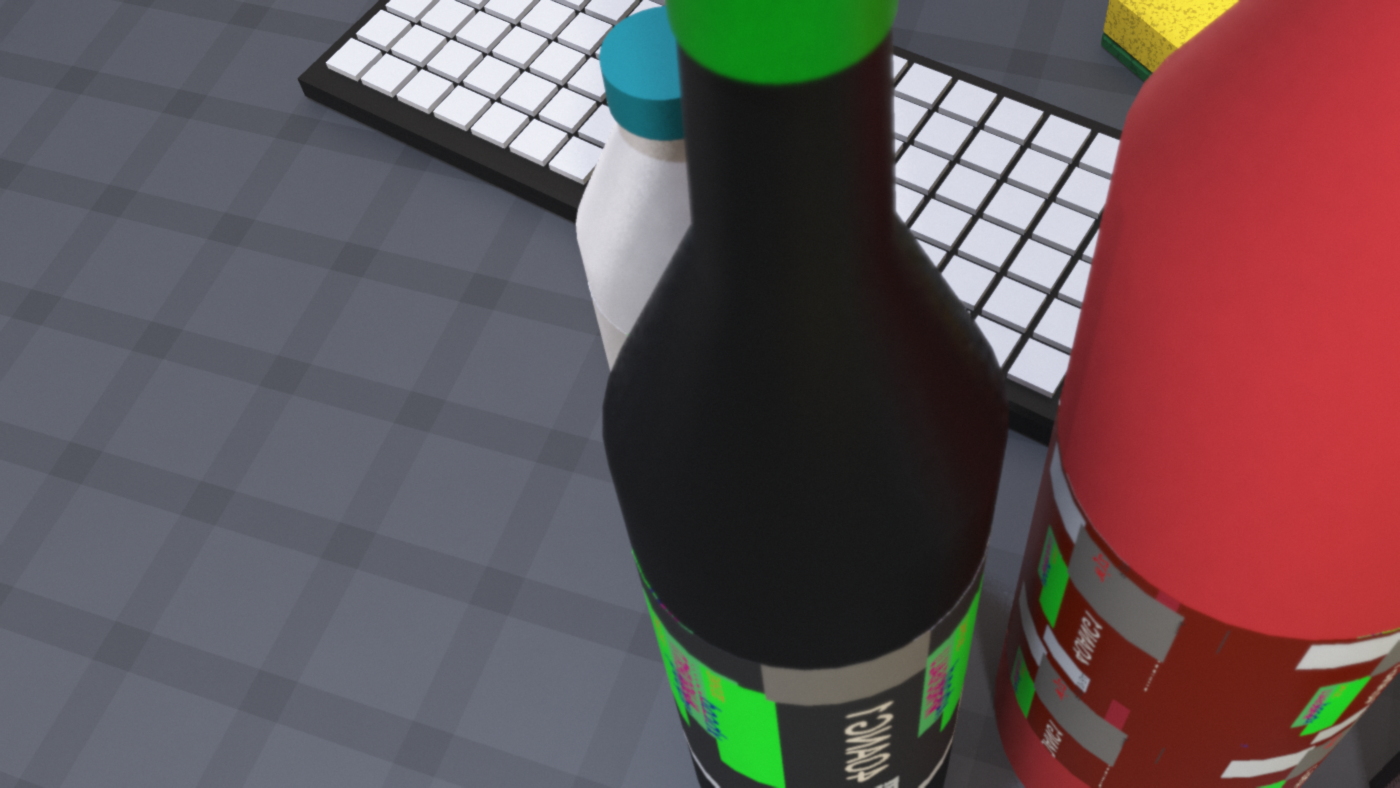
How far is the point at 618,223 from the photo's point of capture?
344 millimetres

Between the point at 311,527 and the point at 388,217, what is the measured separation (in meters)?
0.135

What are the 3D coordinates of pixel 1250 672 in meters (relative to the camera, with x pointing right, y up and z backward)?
(0.109, -0.055, -0.280)

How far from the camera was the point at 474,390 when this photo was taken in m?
0.501

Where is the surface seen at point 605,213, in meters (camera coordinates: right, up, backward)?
(-0.023, 0.044, -0.347)

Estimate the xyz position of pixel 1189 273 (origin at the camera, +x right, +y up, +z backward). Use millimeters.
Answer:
(73, 18, -212)

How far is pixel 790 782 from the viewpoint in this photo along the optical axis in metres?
0.335

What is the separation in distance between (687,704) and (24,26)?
483mm

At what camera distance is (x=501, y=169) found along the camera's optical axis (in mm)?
539

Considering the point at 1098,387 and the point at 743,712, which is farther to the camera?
the point at 743,712

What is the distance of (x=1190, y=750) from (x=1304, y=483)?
4.73 inches

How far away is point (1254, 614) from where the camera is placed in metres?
0.261

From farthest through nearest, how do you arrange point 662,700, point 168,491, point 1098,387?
point 168,491
point 662,700
point 1098,387

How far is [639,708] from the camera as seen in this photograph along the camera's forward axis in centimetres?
43.1

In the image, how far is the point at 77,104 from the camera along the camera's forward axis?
599 millimetres

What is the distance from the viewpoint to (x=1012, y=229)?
1.641 feet

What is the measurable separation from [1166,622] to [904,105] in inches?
11.73

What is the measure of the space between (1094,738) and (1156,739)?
0.073 ft

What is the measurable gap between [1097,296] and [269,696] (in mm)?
305

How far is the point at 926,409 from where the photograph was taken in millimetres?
233

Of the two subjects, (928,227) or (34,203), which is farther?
(34,203)

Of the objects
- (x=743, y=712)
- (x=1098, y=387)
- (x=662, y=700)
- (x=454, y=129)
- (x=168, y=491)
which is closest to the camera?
(x=1098, y=387)

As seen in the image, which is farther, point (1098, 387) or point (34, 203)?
point (34, 203)
